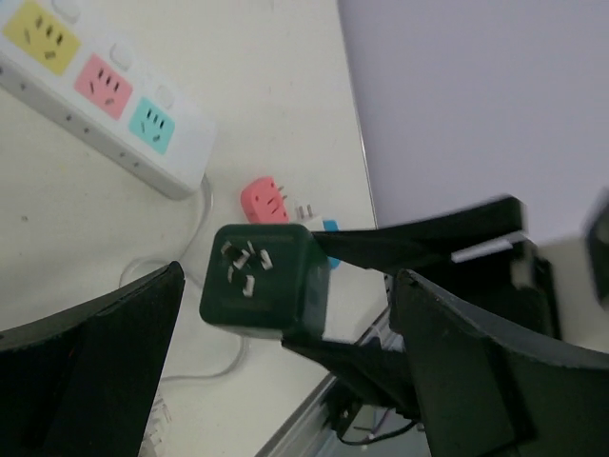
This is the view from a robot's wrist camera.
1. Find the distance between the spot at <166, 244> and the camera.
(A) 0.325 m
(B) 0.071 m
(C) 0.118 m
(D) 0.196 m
A
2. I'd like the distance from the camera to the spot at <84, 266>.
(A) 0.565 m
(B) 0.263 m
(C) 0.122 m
B
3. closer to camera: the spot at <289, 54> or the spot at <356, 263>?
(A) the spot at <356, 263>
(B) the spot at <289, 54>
A
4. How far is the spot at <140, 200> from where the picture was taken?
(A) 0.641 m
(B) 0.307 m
B
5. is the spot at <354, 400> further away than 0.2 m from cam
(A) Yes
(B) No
A
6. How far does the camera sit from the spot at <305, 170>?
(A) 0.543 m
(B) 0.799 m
A
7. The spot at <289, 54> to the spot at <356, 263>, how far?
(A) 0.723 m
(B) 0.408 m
B
